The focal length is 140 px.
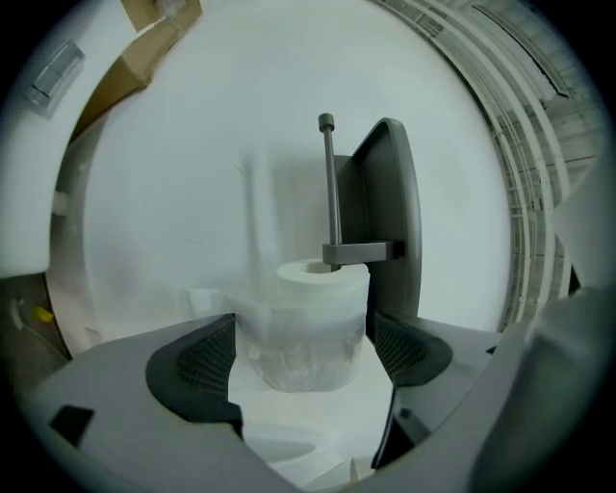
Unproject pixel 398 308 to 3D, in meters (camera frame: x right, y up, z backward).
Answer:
(0.092, -0.065, -0.126)

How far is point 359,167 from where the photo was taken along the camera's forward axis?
17.7cm

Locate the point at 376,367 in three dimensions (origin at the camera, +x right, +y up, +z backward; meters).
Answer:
(0.139, -0.247, -0.226)

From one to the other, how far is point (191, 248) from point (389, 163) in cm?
25.6

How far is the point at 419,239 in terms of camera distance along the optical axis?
4.21 inches

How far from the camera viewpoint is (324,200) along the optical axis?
19.4cm

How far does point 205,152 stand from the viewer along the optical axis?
0.165 metres

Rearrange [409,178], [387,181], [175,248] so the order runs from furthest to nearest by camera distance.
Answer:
[175,248], [387,181], [409,178]

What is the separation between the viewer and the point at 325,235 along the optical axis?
0.642 ft

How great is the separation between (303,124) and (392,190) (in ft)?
0.572

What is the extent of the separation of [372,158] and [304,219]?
11.3 cm

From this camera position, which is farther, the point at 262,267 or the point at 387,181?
the point at 262,267

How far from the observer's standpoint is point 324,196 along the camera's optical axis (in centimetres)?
19.4

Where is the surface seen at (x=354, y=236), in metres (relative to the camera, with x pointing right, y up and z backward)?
(0.059, 0.011, -0.177)

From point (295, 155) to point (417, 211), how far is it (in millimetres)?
172

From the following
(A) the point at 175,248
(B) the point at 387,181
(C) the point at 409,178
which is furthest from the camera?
(A) the point at 175,248

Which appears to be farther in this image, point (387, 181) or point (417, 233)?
point (387, 181)

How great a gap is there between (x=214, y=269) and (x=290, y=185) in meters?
0.152

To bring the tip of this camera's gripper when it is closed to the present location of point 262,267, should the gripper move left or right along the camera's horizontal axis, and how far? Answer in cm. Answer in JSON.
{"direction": "left", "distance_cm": 6.7}

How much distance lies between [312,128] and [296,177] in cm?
9.3

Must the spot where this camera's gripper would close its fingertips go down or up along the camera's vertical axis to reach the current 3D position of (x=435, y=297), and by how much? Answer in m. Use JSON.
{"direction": "down", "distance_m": 0.060}

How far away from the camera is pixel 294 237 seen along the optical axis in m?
0.189

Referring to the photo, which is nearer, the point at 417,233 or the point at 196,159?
the point at 417,233

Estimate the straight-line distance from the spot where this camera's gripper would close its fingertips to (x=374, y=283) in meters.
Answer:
0.091

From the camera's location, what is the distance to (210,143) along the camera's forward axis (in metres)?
0.166

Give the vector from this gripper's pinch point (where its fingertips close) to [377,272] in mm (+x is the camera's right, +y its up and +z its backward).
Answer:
(73, 21, -48)

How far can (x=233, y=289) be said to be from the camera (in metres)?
0.176
